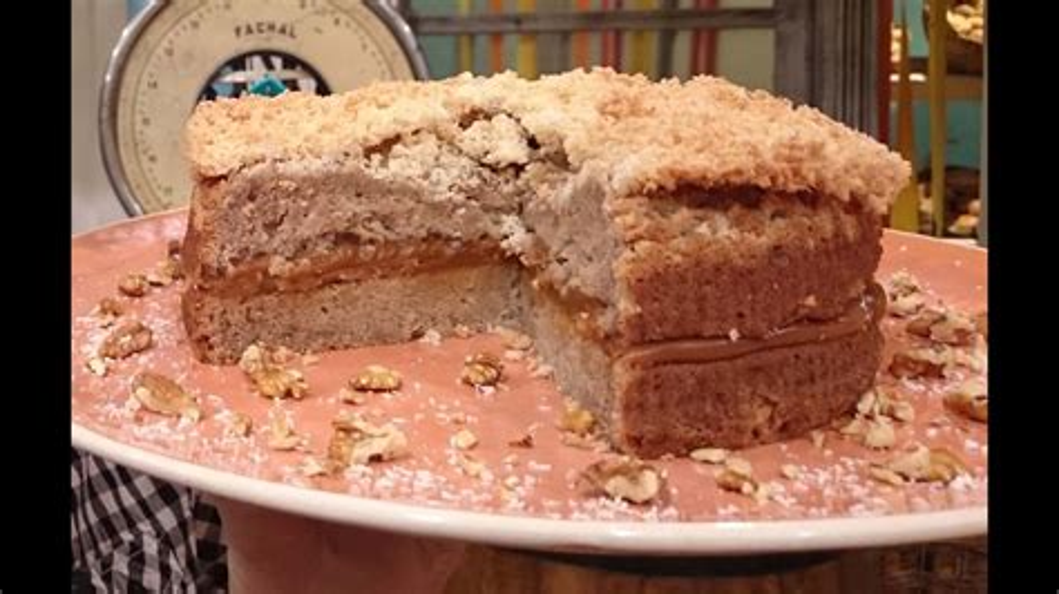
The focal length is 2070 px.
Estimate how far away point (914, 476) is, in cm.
61.6
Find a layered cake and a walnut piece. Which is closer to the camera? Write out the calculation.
Layered cake: at (559, 237), depth ≈ 73.2 cm
Walnut piece: at (926, 465), depth ≈ 61.7 cm
Depths: 61.7 < 73.2
Answer: walnut piece
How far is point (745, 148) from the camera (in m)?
0.67
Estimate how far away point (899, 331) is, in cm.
77.0
